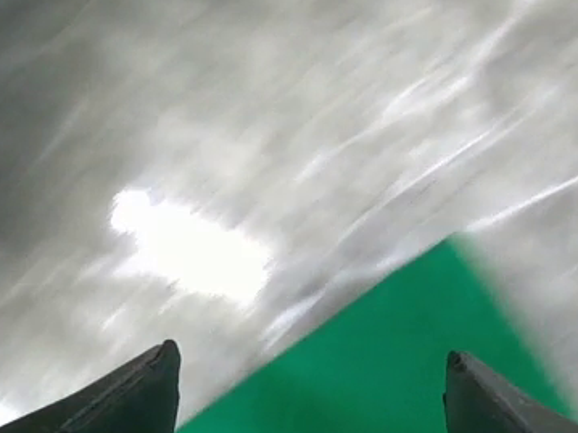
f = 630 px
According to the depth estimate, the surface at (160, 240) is 8.3in from the camera.
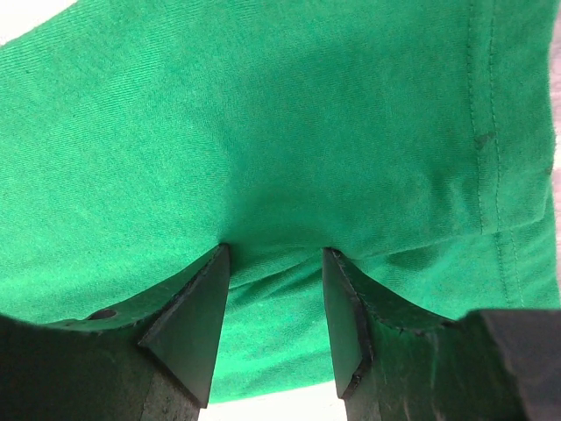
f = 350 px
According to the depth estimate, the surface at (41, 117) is 4.5in from the camera.
